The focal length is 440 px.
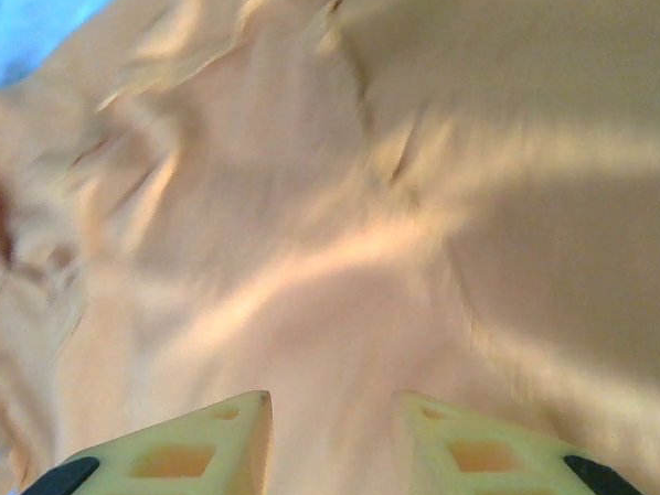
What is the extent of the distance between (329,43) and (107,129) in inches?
5.37

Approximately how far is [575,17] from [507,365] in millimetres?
86

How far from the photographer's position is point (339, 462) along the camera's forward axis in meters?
0.16

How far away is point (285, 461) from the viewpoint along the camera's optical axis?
0.18 meters

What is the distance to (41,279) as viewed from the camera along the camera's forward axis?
0.30 metres

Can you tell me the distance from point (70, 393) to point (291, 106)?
28.9 cm

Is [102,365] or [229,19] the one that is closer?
[229,19]

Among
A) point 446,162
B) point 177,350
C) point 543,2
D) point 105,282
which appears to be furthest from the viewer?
point 105,282

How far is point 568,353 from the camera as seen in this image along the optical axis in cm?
10.8

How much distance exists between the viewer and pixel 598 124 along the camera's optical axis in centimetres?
9.5

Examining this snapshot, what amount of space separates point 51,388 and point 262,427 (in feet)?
1.09

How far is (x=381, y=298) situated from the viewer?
137mm

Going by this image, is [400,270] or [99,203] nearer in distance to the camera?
[400,270]

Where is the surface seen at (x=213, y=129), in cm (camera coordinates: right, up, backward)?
(-4.5, 4.5, -16.7)

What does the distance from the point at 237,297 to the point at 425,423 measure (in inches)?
4.67

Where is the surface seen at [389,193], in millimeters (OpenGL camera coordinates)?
(17, 16, -128)

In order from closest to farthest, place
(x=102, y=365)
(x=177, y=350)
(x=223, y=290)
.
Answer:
(x=223, y=290)
(x=177, y=350)
(x=102, y=365)

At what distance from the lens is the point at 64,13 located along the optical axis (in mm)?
214

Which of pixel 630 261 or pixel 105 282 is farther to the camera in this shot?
pixel 105 282

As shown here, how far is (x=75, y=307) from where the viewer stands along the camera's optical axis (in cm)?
27.6

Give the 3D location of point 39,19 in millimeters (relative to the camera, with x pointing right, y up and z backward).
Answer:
(-156, 123, -231)

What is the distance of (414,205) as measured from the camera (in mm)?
124

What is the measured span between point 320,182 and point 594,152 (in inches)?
3.04
